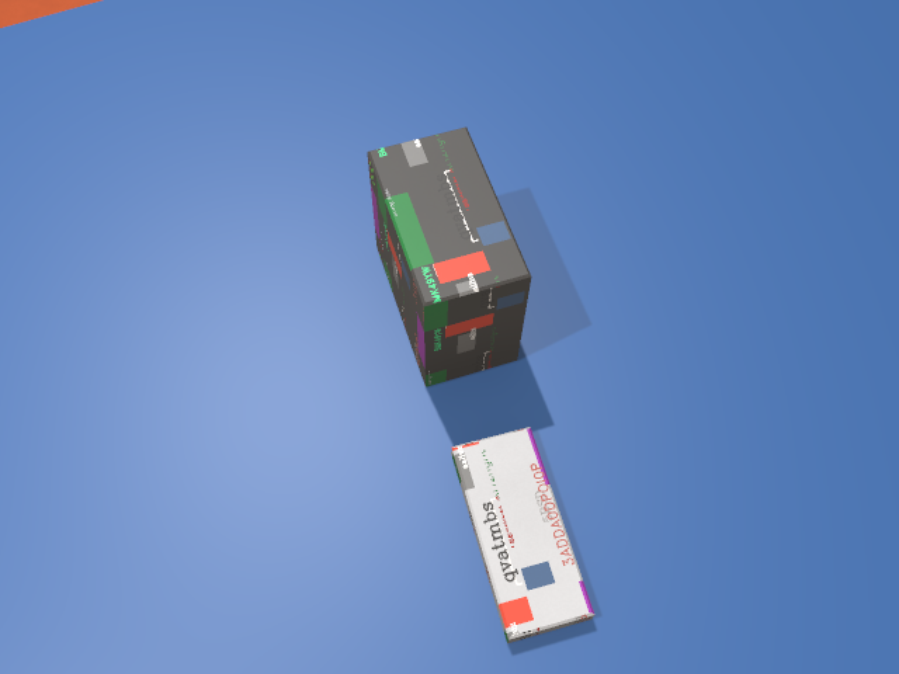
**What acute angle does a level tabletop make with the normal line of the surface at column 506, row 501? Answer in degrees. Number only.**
90

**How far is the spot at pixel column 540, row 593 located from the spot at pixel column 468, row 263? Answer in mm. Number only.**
103

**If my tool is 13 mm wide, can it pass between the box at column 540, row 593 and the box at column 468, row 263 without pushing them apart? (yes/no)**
Yes.

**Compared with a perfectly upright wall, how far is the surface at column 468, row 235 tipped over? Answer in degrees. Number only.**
90

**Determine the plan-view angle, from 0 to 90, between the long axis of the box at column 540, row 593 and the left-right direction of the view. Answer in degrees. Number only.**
74

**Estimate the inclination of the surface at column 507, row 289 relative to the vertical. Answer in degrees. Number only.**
1

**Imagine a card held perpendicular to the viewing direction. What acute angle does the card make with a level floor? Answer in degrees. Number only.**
28

